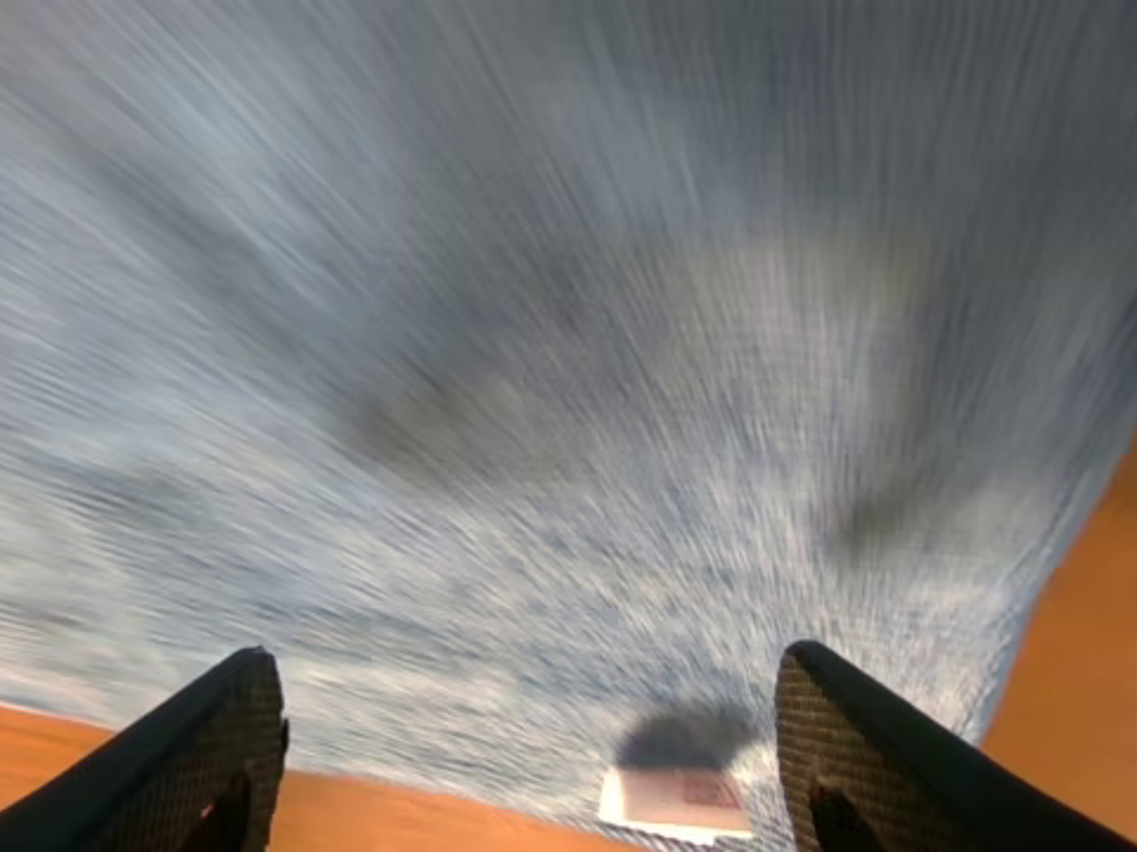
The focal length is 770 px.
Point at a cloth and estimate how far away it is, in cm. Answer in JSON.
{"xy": [519, 353], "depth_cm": 10.2}
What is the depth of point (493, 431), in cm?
10.9
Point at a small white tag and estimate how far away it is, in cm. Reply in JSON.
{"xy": [673, 803], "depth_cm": 15.2}
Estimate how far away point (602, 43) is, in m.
0.079
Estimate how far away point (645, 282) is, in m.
0.093
